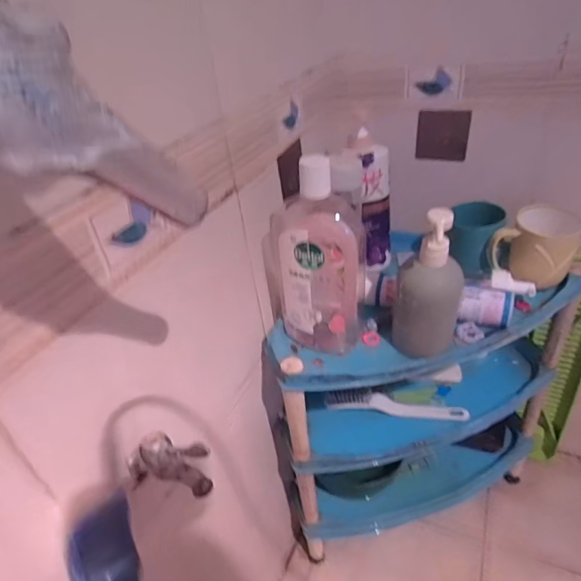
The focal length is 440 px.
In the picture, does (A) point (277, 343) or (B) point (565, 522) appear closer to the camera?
(A) point (277, 343)

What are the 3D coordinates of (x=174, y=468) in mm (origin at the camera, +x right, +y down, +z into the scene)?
(-109, 166, 412)

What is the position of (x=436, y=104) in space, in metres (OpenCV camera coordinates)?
(0.228, -0.290, 0.687)

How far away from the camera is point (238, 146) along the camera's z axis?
0.503m

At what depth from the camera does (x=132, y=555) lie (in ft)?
1.180

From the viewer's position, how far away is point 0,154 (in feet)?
0.497

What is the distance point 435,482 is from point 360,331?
19.05 inches

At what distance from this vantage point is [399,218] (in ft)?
2.635

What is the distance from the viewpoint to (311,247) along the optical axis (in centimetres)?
51.4

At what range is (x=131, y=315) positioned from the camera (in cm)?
38.9

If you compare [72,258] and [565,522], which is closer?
[72,258]

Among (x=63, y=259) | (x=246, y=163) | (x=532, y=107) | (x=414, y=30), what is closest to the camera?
(x=63, y=259)

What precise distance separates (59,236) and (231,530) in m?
0.526

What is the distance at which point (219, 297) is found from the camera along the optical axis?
51.6 centimetres

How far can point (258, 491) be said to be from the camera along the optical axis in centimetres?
70.5

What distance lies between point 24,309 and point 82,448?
13.8 cm

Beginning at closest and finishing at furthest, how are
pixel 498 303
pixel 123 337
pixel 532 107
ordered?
pixel 123 337
pixel 498 303
pixel 532 107

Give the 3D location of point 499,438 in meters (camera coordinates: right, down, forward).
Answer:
(0.420, 0.298, 0.885)

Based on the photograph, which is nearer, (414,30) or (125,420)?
(125,420)

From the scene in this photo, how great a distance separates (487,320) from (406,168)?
30.6cm

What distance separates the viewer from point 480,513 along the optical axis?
2.872 ft

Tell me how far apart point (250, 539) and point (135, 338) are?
481 millimetres

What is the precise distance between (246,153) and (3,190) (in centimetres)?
29.5
